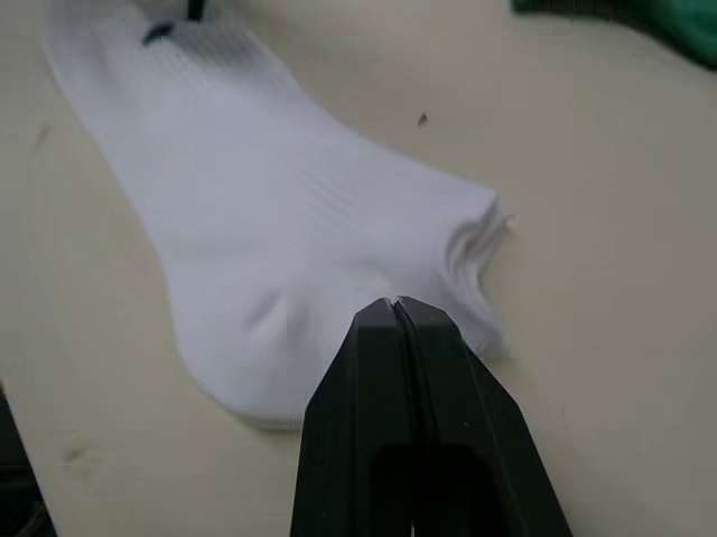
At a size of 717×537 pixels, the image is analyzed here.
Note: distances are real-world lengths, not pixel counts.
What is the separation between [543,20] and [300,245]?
0.177 meters

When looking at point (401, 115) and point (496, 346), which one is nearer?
point (496, 346)

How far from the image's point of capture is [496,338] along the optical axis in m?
0.121

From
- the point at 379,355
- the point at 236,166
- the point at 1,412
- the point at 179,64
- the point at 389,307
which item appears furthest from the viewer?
the point at 179,64

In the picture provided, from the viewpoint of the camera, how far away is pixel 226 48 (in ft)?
0.685

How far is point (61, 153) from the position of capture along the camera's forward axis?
175 millimetres

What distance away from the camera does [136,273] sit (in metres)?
0.142

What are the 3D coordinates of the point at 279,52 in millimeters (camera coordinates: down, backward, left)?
(-101, -206, 37)

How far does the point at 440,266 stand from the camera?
0.399 ft

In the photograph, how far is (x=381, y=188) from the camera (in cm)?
15.0

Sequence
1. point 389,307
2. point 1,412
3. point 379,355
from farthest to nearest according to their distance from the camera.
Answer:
1. point 1,412
2. point 389,307
3. point 379,355

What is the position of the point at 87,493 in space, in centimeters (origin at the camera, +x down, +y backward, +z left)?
(5.7, -10.8, 6.7)

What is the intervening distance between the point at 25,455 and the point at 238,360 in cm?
5.8

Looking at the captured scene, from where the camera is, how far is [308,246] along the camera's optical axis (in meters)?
0.136

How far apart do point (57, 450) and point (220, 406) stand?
4.3cm

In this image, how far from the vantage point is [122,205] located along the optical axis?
15.9 centimetres

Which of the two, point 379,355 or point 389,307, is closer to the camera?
point 379,355

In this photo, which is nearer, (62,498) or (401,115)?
(62,498)

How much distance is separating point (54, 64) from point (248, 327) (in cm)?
18.6

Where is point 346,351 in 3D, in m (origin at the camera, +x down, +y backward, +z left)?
(0.015, -0.074, 0.002)

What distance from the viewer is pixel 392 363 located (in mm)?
69

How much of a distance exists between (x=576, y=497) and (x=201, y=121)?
7.17 inches

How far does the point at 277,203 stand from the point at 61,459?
96 mm
